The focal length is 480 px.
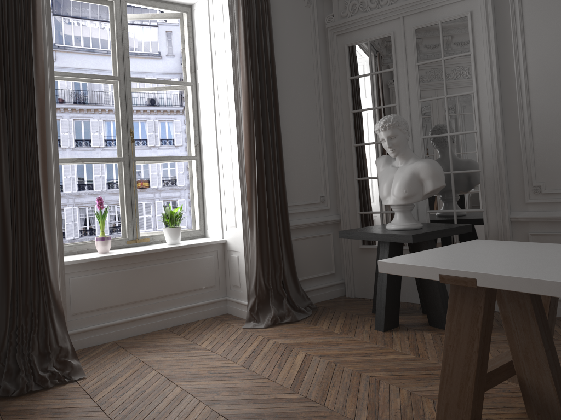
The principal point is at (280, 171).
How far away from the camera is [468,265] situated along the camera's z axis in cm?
216

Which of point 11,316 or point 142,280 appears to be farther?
point 142,280

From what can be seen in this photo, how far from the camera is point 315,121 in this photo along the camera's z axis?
487cm

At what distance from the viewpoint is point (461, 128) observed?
4.15 meters

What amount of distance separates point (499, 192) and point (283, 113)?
6.64ft

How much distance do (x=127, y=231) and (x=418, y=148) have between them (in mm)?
2720

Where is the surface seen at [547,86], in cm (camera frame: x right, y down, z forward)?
(209, -67, 380)

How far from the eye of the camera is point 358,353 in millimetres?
3243

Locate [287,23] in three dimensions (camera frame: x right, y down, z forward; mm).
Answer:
(67, -1438, 4731)

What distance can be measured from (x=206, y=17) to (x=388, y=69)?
1.80 meters

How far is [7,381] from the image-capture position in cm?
294

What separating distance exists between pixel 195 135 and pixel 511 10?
9.87 ft

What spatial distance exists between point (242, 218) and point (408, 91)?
1907mm

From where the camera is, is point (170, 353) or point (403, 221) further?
point (403, 221)

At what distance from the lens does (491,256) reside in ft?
7.72

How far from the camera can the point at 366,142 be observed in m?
4.70

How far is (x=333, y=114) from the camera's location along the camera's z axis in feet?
16.4

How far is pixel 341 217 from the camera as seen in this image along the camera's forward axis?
485cm

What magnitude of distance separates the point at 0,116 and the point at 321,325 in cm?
279

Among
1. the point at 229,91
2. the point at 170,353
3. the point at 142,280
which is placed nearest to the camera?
the point at 170,353

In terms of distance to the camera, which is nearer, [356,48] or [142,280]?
[142,280]

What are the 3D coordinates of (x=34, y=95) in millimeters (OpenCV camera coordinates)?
(-1672, -512, 3287)

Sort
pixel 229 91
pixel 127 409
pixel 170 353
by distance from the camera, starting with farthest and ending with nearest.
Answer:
pixel 229 91 > pixel 170 353 > pixel 127 409
